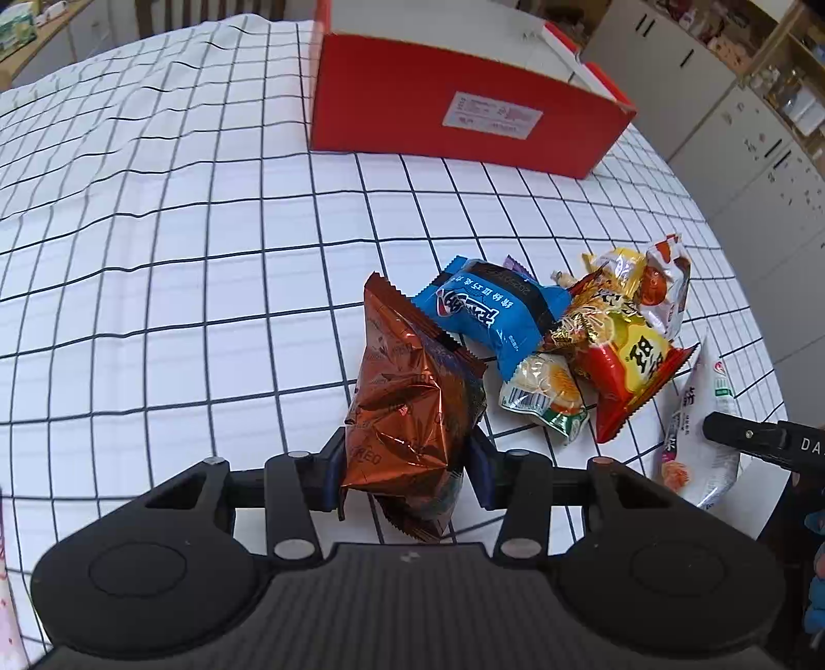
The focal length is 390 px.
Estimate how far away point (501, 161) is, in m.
0.31
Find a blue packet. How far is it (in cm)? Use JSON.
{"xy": [482, 301], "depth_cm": 19.6}
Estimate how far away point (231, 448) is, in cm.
17.5
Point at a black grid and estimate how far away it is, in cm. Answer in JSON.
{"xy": [190, 261], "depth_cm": 20.9}
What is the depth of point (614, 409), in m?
0.19
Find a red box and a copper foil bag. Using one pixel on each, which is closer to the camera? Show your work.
Red box: at (408, 75), depth ≈ 21.5 cm
Copper foil bag: at (419, 401), depth ≈ 12.5 cm
Compare the depths: 12.5 < 21.5
Closer: copper foil bag
